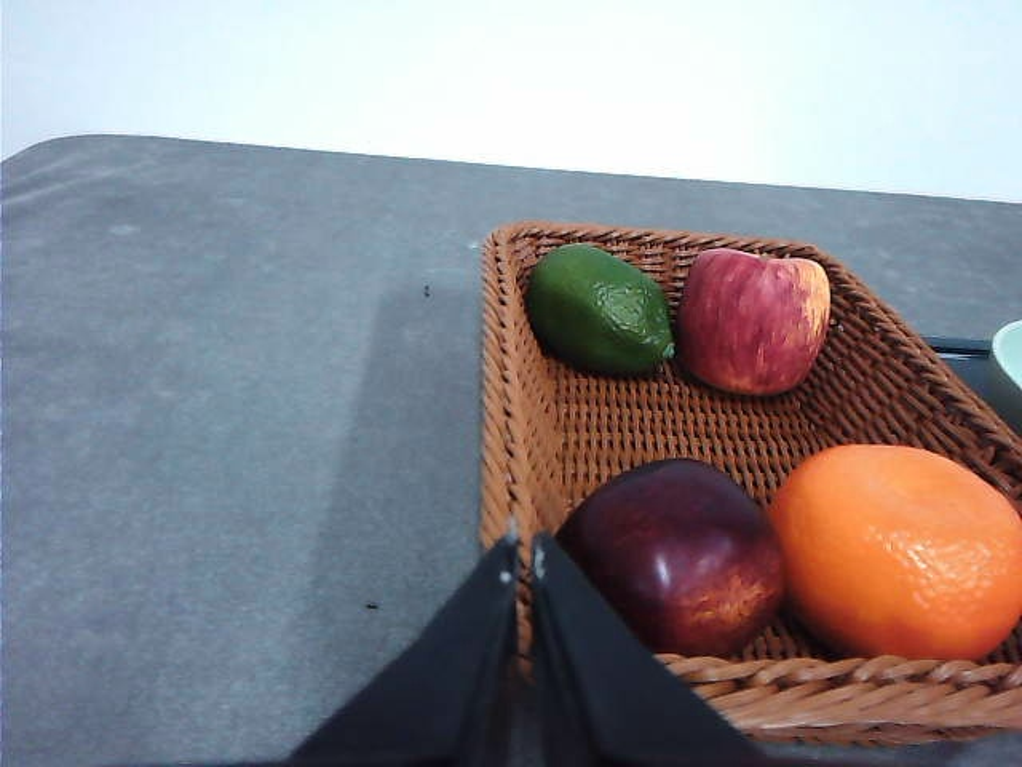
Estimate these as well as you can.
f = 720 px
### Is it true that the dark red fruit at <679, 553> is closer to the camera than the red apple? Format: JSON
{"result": "yes"}

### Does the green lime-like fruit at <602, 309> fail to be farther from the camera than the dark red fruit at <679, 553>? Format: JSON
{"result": "no"}

